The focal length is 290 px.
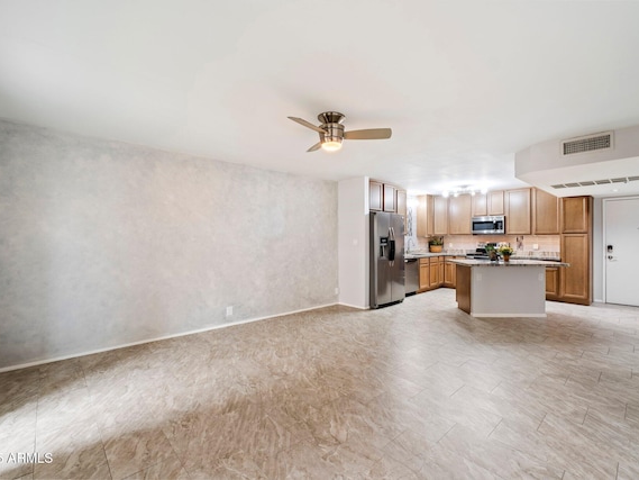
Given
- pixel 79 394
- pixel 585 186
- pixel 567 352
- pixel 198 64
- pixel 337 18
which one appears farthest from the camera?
pixel 585 186

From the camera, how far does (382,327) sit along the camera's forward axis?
4.34 m

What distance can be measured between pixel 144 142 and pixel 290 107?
2168 mm

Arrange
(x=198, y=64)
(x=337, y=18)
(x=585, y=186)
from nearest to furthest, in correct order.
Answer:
(x=337, y=18)
(x=198, y=64)
(x=585, y=186)

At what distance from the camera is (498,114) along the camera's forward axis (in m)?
2.72

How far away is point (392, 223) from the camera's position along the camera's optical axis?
19.0ft

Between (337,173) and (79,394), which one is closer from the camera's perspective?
(79,394)

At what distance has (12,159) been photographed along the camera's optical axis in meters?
3.14

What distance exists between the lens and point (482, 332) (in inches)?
160

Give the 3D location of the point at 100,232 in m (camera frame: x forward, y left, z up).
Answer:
(3.56, 2.57, 0.09)

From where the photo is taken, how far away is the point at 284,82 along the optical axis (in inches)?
88.6

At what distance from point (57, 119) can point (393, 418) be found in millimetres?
4159

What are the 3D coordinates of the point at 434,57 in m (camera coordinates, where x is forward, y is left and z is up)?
(1.92, -0.77, 1.21)

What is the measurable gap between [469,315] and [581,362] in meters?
1.99

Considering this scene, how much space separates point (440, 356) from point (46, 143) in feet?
16.2

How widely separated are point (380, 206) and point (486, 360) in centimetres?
336

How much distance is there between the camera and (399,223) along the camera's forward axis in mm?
5943

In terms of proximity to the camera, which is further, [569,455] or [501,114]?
[501,114]

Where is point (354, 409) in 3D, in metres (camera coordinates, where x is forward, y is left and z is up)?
(2.28, -0.28, -1.33)

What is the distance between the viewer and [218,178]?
14.6ft

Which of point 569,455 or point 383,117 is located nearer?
point 569,455

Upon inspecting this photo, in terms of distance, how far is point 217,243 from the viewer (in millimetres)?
4440

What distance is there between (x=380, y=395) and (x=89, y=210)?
373 centimetres
